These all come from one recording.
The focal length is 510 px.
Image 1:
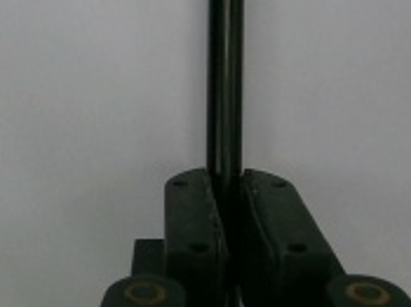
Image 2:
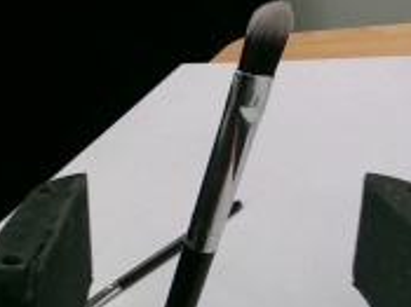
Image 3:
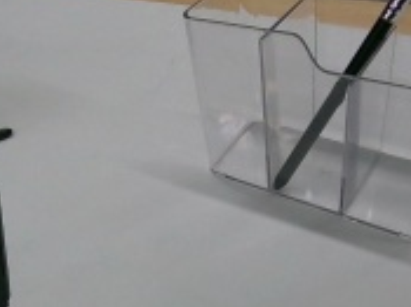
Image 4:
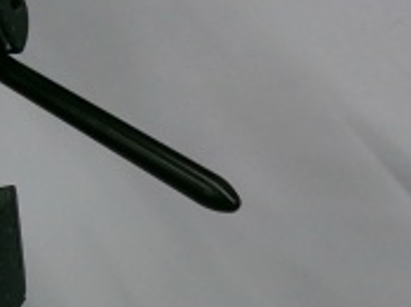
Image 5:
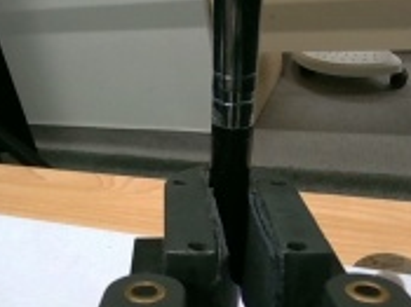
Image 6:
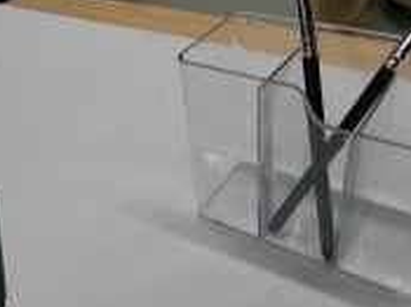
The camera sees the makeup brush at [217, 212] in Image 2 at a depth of 4.3 inches.
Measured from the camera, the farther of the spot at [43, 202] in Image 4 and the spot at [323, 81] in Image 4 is the spot at [323, 81] in Image 4.
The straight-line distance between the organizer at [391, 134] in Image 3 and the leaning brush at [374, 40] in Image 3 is 2.0 inches.
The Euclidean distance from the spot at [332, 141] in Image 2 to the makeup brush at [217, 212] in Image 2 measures 11.2 inches.
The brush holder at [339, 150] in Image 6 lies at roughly 8.3 inches from the camera.
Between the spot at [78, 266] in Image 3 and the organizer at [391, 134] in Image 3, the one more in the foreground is the organizer at [391, 134] in Image 3.
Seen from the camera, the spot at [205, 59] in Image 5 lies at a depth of 56.9 inches.
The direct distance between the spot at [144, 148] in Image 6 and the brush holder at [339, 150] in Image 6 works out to 6.7 inches.
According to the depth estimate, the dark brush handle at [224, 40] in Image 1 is 3.7 inches from the camera.
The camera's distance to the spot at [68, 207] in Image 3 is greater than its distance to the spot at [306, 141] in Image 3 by 2.0 inches.
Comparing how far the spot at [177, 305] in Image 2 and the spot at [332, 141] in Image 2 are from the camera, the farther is the spot at [332, 141] in Image 2.
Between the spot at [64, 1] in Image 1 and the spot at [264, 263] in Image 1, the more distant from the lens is the spot at [64, 1] in Image 1.
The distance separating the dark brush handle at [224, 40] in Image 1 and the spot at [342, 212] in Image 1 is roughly 1.9 inches.
